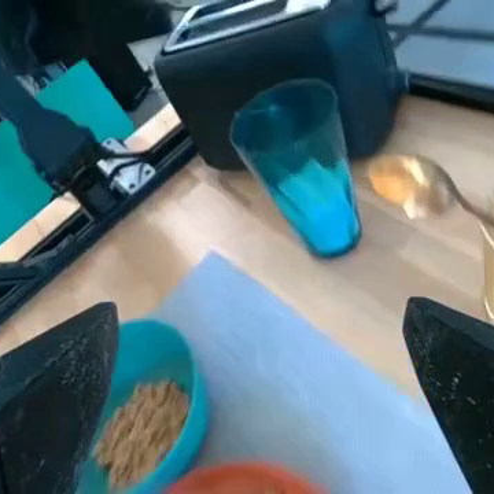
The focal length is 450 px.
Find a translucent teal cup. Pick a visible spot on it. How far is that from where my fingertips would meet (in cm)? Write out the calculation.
Where the fingertips would meet: pixel (263, 322), depth: about 10.9 cm
Translucent teal cup: pixel (310, 165), depth: about 35.7 cm
Ahead = object depth - fingertip depth = 35.7 - 10.9 = 24.8 cm
Right of the fingertips: about 6.2 cm
Down from the fingertips: about -8.4 cm
Distance = sqrt(ahead^2 + right^2 + down^2) = sqrt(24.8^2 + 6.2^2 + (-8.4)^2) = 26.9 cm
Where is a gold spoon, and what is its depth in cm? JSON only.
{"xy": [406, 179], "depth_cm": 26.6}
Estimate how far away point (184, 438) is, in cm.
33.6
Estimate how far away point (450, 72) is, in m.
1.86
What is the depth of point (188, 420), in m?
0.34
